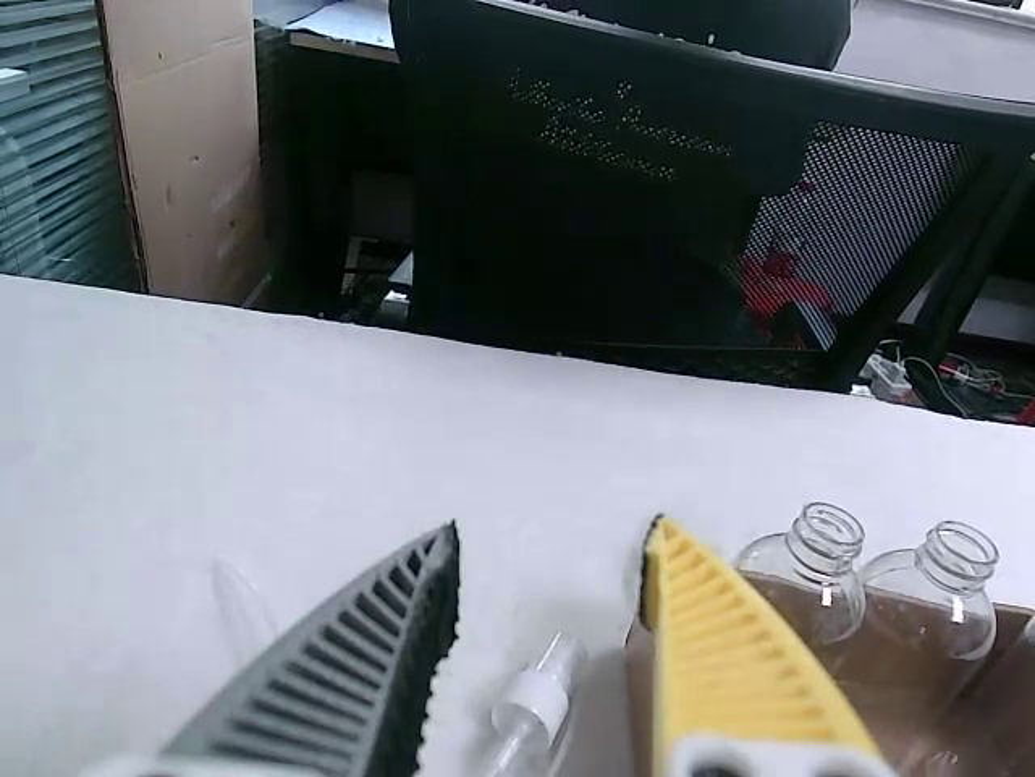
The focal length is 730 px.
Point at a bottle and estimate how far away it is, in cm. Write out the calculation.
Location: (802, 570)
Opposite edges: (785, 533), (862, 616)
Span in pixels = √((862 - 785)² + (616 - 533)²) = 113 px
Physical span ≈ 3.5 cm
Distance = focal length × physical span / span in pixels = 730 × 3.5 / 113 = 22.6 cm
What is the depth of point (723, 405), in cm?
47.2
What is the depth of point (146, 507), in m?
0.331
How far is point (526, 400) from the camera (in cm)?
44.6
